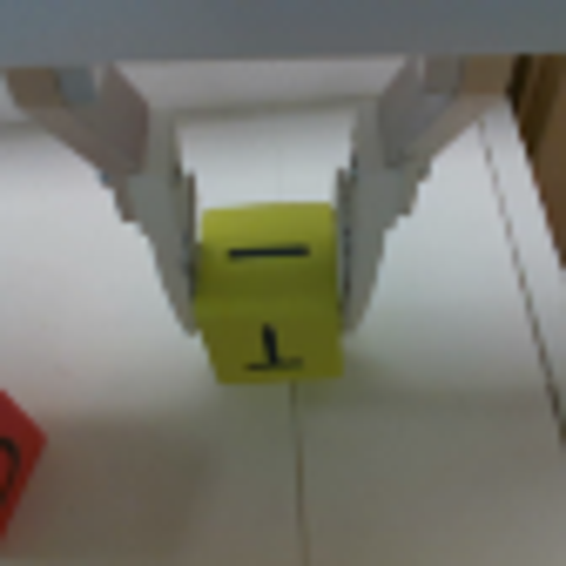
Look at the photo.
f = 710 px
(1) camera to the yellow block seen at column 279, row 306 distance pls
Use mm. No need to be exact.
Solution: 173
(2) camera to the point at column 326, row 448 distance pls
Use mm. No need to be exact.
Solution: 200
(3) camera to the small red block seen at column 16, row 468 distance pls
Use mm. No need to be exact.
Solution: 191
(4) camera to the point at column 427, row 192 distance pls
Use mm. No need to be exact.
Solution: 246
(5) camera to the point at column 347, row 333 distance pls
Use mm. No need to be exact.
Solution: 218
(6) camera to the point at column 528, row 549 distance pls
Use mm. No need to be exact.
Solution: 184
(7) please estimate depth for the point at column 333, row 508
Use mm. No need to be exact.
Solution: 191
(8) Please compute the straight-line distance between the point at column 347, row 333 and the yellow block seen at column 279, row 306. Use mm. No need to be exact.
Solution: 50
